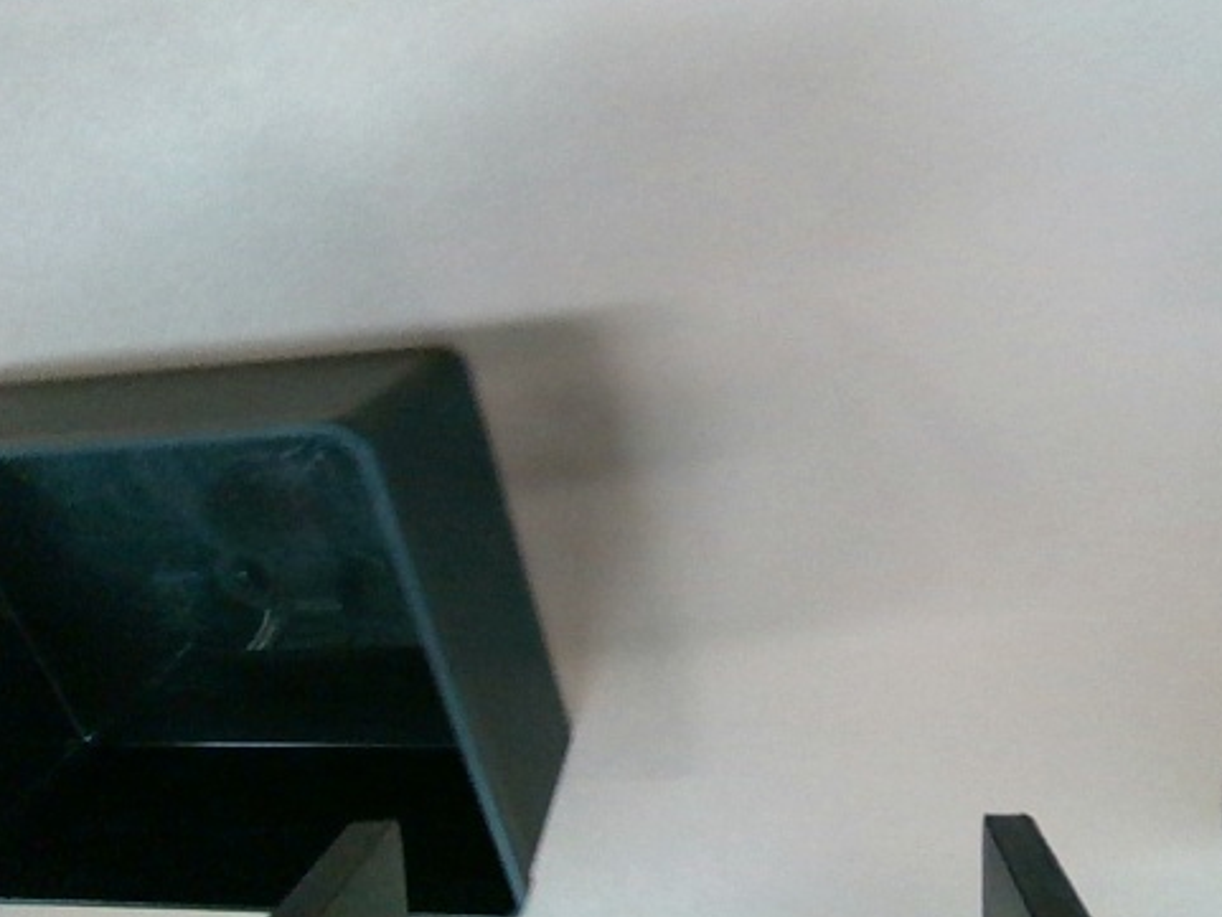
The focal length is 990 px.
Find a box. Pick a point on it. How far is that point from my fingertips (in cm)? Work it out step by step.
Where the fingertips would meet: at (693, 831), depth ≈ 16.4 cm
Box: at (196, 623), depth ≈ 48.7 cm
Forward = object depth − fingertip depth = 48.7 − 16.4 = 32.3 cm
Right of the fingertips ≈ -27.0 cm
Down from the fingertips ≈ 1.5 cm
Total distance = √(forward² + right² + down²) = √(32.3² + (-27.0)² + 1.5²) = 42.1 cm
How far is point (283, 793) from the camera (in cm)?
48.2
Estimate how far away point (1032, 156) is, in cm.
35.9
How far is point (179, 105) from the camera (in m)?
0.398
